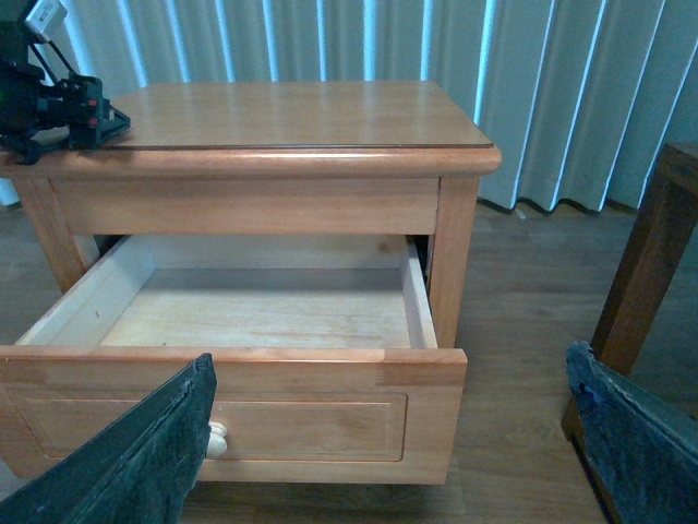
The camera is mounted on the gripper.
> How far forward is the drawer at x=263, y=311, measured from the fingertips along where the gripper points (cm)? Number only.
34.2
> Is the drawer at x=263, y=311 on the left or right of the gripper as seen in the photo?
left
